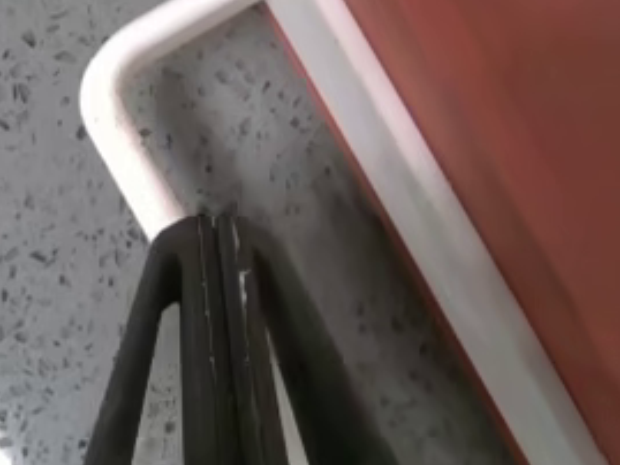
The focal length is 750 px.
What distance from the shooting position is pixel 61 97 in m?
0.19

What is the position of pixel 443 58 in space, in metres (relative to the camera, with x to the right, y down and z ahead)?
(0.020, -0.027, 0.125)

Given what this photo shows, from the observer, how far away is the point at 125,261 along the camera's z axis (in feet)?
0.63

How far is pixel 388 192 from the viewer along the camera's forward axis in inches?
6.38

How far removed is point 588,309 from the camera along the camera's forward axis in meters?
0.13

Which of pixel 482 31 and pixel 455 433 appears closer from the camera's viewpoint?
pixel 482 31

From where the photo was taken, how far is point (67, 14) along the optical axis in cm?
19.3

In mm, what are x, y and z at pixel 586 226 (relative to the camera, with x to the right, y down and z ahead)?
(42, -1, 128)

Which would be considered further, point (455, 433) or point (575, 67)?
point (455, 433)

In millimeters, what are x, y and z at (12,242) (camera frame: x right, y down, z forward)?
(-78, 3, 187)

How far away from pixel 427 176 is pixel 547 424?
5.1 cm

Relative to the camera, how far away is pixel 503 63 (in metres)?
0.13

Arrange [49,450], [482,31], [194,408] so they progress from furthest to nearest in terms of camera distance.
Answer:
[49,450]
[482,31]
[194,408]

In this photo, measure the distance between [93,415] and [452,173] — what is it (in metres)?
0.11

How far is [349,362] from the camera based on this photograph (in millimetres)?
201

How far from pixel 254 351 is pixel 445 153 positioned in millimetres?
60

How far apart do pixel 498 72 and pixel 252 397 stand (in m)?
0.07

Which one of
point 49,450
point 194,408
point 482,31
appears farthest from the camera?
point 49,450

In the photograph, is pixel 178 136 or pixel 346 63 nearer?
pixel 346 63

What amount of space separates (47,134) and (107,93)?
0.05m

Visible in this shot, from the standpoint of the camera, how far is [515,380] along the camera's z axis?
0.498 ft

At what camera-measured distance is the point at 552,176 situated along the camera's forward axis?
0.13 m

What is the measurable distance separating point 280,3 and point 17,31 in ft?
0.25
